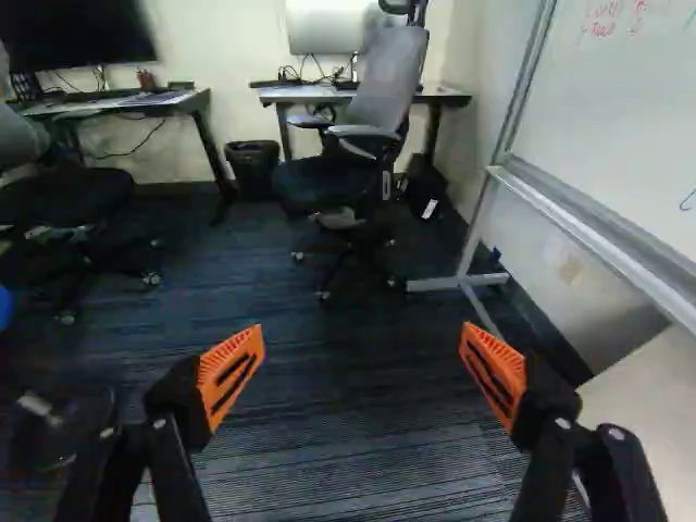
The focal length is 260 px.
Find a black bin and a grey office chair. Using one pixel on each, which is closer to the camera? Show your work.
Black bin: pixel (251, 165), depth ~ 190.0 cm
Grey office chair: pixel (390, 87), depth ~ 95.4 cm
Depths: 95.4 < 190.0
Closer: grey office chair
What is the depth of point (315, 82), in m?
1.803
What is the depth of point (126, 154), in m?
1.958
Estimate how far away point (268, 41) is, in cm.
163.1
